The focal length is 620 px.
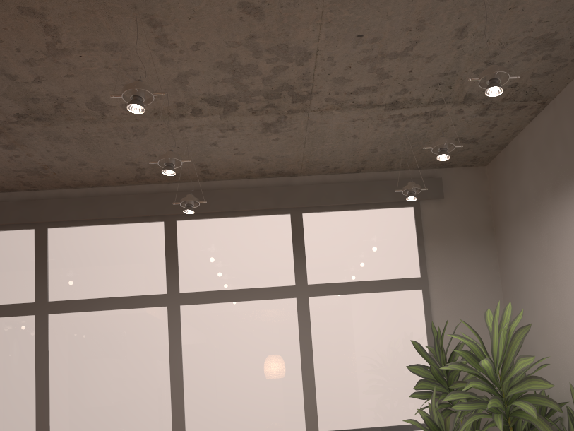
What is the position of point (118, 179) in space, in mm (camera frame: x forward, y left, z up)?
(4985, 1319, 274)

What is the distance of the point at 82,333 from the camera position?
482 centimetres

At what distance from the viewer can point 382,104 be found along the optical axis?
3.94 metres

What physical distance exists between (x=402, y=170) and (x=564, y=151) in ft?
5.05

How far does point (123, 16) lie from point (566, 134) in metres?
2.67

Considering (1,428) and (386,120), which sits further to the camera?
(1,428)

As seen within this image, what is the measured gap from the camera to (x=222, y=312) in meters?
4.89

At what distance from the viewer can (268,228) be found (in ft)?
16.6

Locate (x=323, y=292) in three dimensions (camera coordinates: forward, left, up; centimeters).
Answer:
(494, -29, -61)

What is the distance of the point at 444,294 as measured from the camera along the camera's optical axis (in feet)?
16.3

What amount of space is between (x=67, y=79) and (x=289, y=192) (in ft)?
7.03

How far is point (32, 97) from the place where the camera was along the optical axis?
3.57 m

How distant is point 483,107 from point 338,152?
3.64 feet

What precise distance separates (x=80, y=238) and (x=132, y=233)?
0.41 meters

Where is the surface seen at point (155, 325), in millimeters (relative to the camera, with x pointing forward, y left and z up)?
(4853, 1030, -861)

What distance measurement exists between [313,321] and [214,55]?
2390 mm

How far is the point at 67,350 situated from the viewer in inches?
189

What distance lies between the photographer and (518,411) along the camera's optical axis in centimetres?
318

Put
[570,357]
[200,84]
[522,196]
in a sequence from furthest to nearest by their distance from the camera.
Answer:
1. [522,196]
2. [570,357]
3. [200,84]

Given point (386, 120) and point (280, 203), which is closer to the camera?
point (386, 120)

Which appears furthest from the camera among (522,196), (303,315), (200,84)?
(303,315)

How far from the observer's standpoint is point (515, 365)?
3153 mm

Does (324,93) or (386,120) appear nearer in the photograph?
(324,93)
